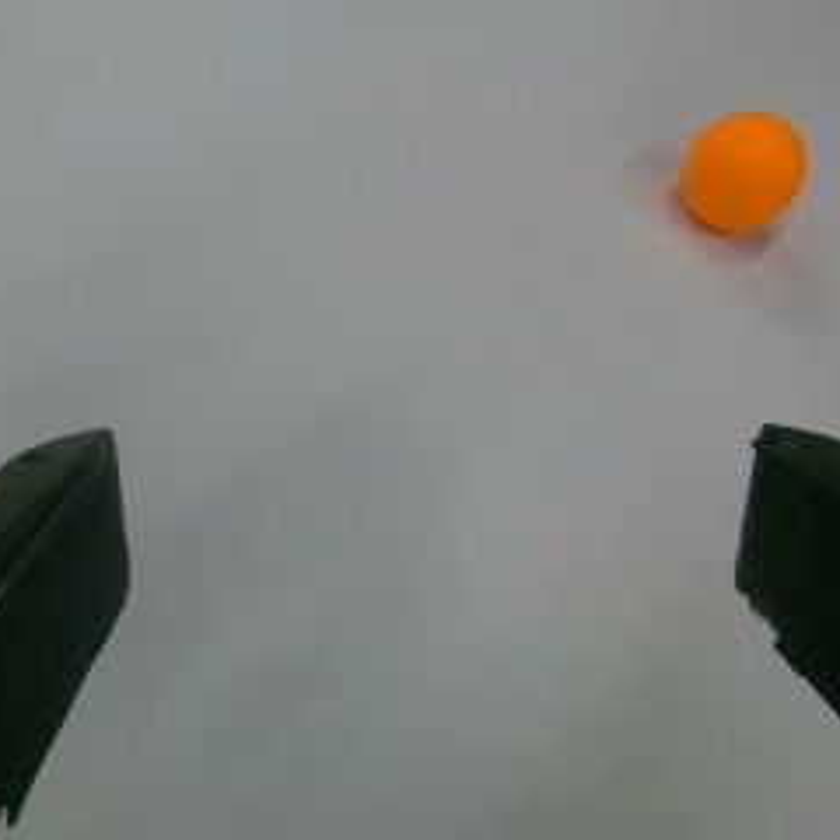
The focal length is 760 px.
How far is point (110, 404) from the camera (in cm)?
20.3
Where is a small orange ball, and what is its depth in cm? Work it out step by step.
Pixel: (743, 169)
Edge pixels: (742, 110), (742, 232)
Apparent size = 232 - 110 = 122 px
True size ≈ 4.0 cm
Depth = focal length * true size / apparent size = 760 * 4.0 / 122 = 24.9 cm
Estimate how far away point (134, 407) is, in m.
0.203
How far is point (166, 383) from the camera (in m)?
0.209
